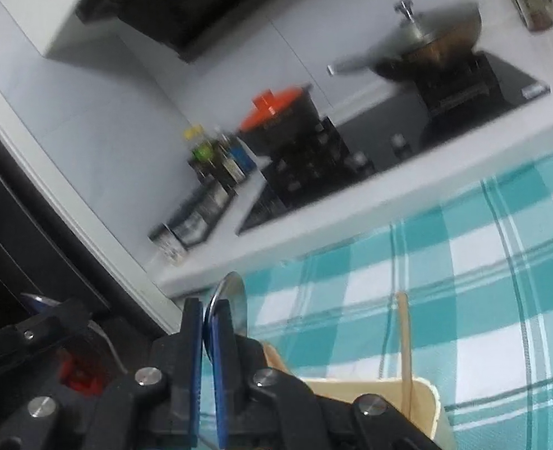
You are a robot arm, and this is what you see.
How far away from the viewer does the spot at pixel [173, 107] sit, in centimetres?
Estimated at 116 cm.

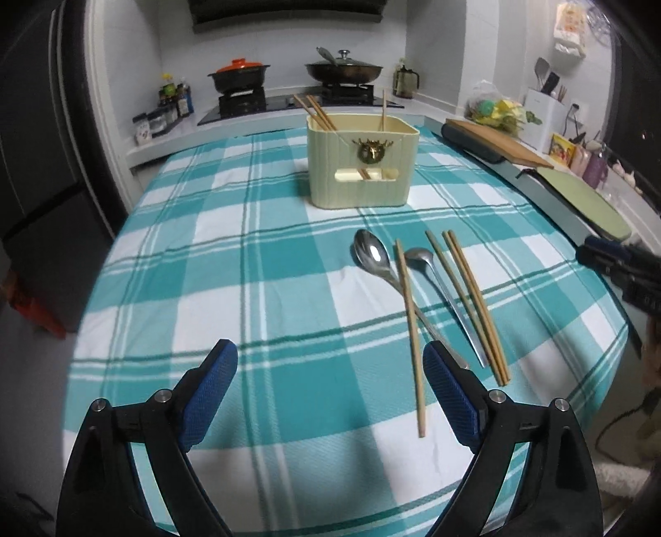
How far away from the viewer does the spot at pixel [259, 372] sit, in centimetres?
Estimated at 21 cm.

